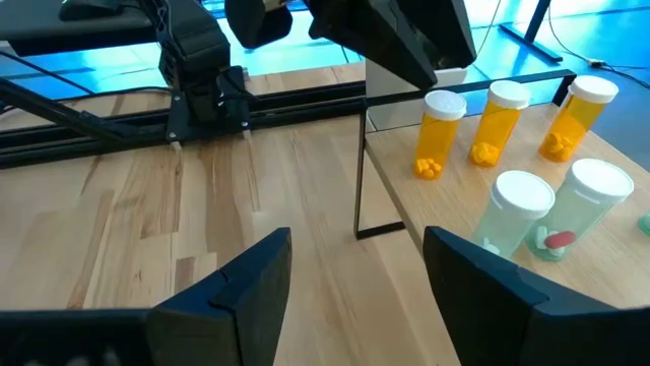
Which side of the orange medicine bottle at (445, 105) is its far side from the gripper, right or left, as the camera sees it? right
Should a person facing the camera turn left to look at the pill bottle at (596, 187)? yes
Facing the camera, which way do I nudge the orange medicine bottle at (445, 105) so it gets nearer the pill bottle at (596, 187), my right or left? left
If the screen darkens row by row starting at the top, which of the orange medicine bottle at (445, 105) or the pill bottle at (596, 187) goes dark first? the orange medicine bottle
